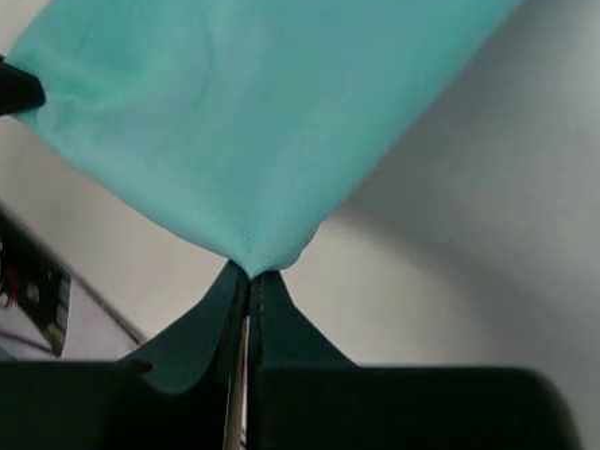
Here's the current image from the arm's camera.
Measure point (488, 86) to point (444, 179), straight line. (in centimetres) 4.7 centimetres.
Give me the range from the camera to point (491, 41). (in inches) 8.9 inches.
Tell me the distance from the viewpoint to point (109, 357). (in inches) 18.1 inches.
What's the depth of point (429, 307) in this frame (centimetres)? 27.6 centimetres.
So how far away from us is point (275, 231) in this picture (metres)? 0.144 metres.
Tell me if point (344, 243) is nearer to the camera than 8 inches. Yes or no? No.
